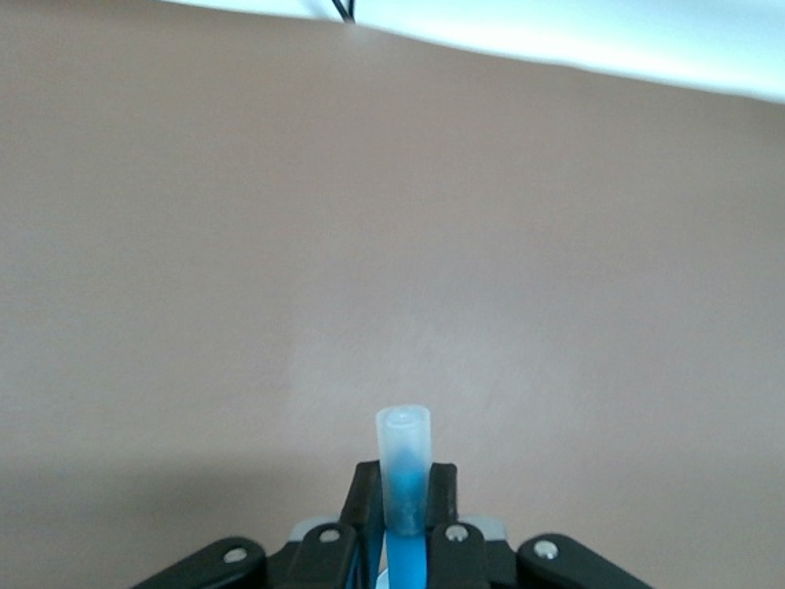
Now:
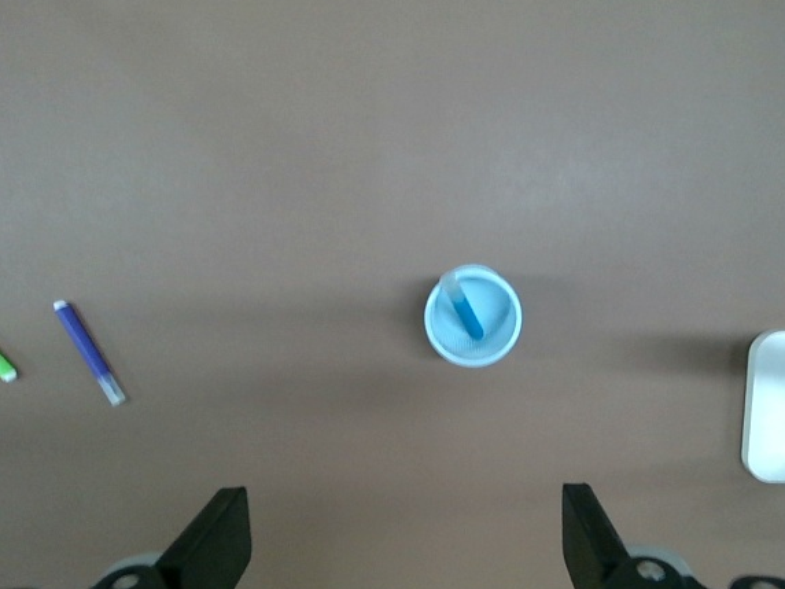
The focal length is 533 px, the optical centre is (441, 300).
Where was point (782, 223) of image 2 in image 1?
out of view
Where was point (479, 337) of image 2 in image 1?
out of view
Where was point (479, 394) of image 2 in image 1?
out of view
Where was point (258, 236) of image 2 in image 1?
[53, 515]
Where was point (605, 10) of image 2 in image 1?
[580, 230]
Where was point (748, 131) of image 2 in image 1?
[748, 378]
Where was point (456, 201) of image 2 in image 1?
hidden
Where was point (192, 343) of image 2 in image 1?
out of view
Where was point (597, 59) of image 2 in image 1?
[575, 284]
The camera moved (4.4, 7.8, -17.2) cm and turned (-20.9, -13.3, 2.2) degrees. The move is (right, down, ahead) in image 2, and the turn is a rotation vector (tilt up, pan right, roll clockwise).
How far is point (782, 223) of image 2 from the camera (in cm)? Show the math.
In image 1: out of view, so can't triangulate
Depth by eye ≈ 55.7 cm
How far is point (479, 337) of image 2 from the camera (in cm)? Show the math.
In image 1: out of view, so can't triangulate
Depth by eye ≈ 56.9 cm
